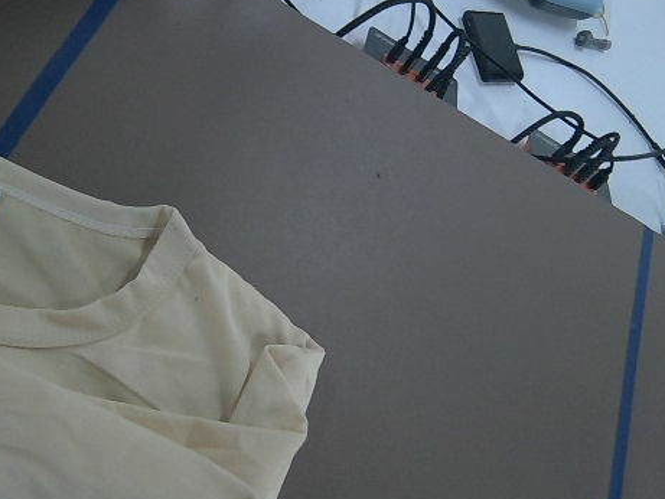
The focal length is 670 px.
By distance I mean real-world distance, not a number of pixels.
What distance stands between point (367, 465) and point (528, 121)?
40.1cm

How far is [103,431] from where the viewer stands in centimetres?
30.2

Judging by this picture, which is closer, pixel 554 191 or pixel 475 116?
pixel 554 191

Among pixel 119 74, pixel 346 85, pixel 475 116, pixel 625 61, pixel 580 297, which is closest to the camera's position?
pixel 119 74

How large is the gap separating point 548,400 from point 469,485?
7.9 cm

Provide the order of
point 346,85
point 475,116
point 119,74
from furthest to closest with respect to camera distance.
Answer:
point 475,116 > point 346,85 > point 119,74

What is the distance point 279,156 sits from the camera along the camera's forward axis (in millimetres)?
385

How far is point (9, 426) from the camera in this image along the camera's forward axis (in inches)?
11.32

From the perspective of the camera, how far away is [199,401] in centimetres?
32.4

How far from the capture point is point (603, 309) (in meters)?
0.458

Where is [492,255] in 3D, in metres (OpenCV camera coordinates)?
(0.103, 0.004, 0.430)

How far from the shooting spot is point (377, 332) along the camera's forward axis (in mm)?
378

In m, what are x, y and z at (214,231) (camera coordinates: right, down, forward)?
(-0.062, -0.010, 0.355)

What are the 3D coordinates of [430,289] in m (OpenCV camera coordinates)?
(0.059, 0.024, 0.402)

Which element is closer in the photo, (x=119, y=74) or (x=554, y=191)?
(x=119, y=74)

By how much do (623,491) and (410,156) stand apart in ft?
0.807

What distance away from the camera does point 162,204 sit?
0.348 m

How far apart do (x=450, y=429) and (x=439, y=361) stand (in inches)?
1.49

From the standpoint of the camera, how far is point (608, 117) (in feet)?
2.245

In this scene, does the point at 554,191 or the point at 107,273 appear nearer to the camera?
the point at 107,273

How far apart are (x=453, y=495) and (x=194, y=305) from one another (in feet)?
0.573

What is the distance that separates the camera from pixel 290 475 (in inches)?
13.14
